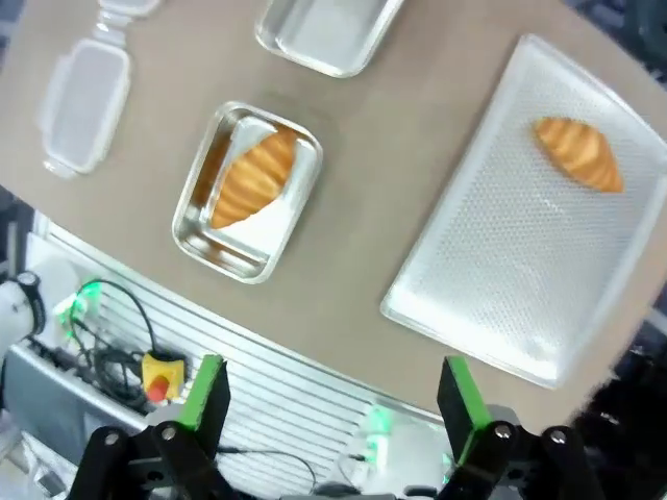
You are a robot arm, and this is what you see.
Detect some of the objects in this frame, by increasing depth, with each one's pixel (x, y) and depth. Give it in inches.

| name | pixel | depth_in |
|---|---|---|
| croissant | [576, 148] | 14.2 |
| silver metal tray | [338, 39] | 15.5 |
| croissant | [255, 178] | 16.0 |
| clear plastic lid | [89, 88] | 16.9 |
| white perforated tray | [518, 266] | 17.7 |
| silver metal tray | [248, 251] | 18.4 |

